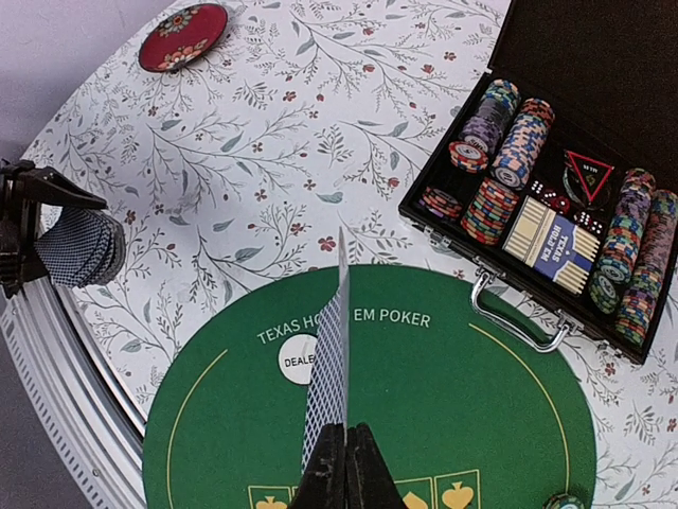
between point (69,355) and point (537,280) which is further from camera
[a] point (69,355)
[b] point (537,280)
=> [a] point (69,355)
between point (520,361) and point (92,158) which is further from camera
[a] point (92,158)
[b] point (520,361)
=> [a] point (92,158)
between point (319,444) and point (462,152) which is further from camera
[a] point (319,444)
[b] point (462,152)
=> [b] point (462,152)
